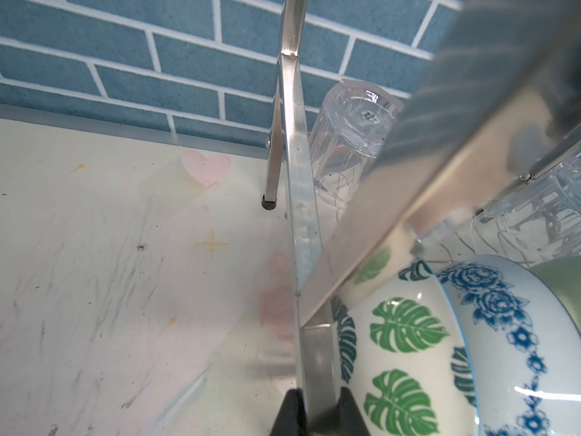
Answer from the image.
Question: what's the side-to-side gap from the fingers to the blue-patterned bowl located at <526, 349>
A) 3.7 inches to the left B) 3.7 inches to the right
Answer: B

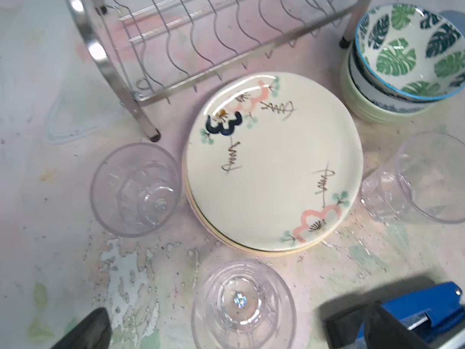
Question: what's the side-to-side gap from the fingers to the cream floral plate located at <274, 152>
A) 2.0 inches to the right B) 2.0 inches to the left
Answer: A

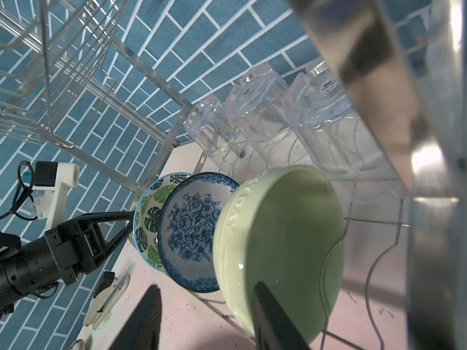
Question: what's the side-to-side gap from the fingers to the blue flowered bowl located at <192, 207>
Answer: 0.4 inches to the left.

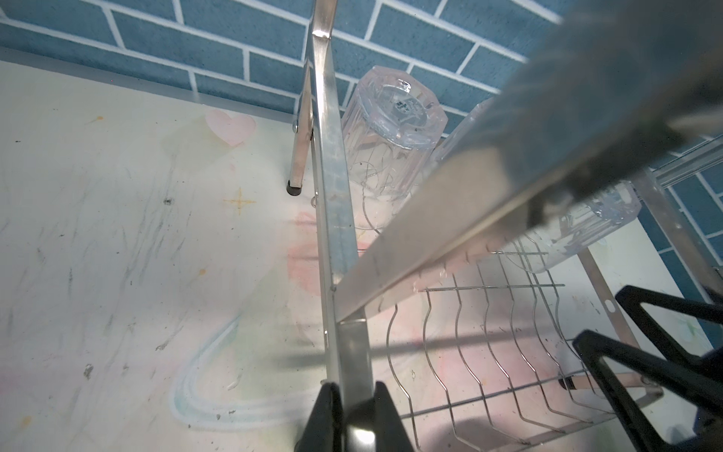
Question: what's the side-to-side gap from the fingers to the dish rack located at <516, 374>
A) 7.2 inches to the right B) 7.2 inches to the left
Answer: A

